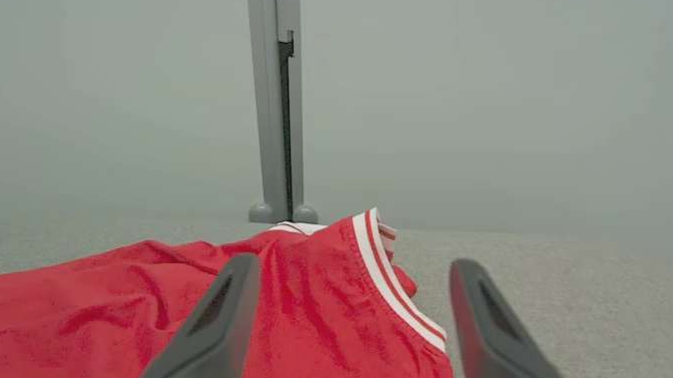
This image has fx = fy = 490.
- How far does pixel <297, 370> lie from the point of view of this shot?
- ~280 millimetres
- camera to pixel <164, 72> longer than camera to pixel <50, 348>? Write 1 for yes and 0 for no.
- 1
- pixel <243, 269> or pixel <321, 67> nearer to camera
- pixel <243, 269>
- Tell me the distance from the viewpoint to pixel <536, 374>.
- ~75 millimetres
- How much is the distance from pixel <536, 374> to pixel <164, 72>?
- ~730 millimetres
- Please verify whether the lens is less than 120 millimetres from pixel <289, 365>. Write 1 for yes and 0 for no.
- 0
